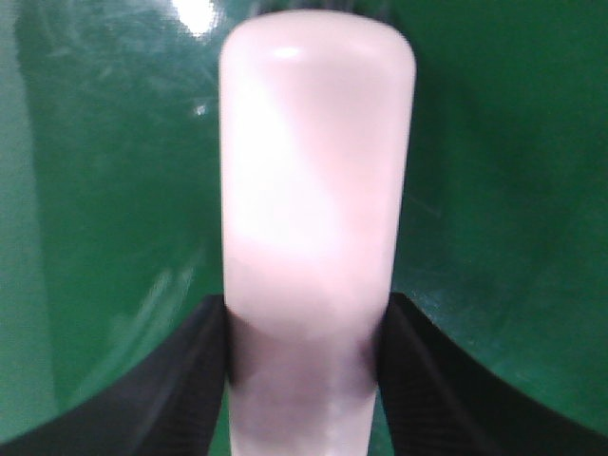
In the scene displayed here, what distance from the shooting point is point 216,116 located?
149 millimetres

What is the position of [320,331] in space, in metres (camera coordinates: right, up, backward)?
(0.004, -0.027, -0.106)

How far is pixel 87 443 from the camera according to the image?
0.198 feet

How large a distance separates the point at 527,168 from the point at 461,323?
63 millimetres

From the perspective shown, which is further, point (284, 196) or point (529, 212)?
point (529, 212)

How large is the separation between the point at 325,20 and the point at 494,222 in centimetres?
9.9

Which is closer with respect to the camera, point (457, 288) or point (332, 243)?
point (332, 243)

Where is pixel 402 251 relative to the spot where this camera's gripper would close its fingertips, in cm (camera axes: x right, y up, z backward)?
(3.4, 1.6, -4.4)

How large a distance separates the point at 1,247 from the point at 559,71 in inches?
7.74

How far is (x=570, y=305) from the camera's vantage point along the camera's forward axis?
17.0cm

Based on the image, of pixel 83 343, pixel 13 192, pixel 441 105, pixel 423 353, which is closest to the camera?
pixel 423 353

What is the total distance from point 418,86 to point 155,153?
0.087 m

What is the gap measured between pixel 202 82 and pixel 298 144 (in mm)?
66

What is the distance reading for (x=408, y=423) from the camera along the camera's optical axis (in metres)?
0.070

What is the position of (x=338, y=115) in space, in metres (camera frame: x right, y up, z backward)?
(0.007, 0.019, -0.092)

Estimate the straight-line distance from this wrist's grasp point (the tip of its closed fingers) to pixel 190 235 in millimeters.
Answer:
66

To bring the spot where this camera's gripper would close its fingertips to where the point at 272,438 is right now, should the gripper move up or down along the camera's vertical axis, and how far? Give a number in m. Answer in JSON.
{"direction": "down", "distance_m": 0.025}

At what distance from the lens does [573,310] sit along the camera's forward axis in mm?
170

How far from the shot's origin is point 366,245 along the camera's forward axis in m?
0.102

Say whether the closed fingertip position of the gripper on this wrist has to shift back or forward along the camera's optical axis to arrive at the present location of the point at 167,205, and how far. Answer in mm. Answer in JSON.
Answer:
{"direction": "forward", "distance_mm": 43}

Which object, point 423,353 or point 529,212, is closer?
point 423,353

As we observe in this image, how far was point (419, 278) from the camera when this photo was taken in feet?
0.555

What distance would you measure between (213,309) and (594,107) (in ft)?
0.407

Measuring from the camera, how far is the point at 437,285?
0.558ft

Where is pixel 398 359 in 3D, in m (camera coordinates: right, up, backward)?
(0.017, -0.027, -0.086)

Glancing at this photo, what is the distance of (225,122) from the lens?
0.101 metres

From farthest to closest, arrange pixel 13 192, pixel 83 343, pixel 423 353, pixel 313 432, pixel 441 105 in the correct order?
pixel 83 343
pixel 13 192
pixel 441 105
pixel 313 432
pixel 423 353
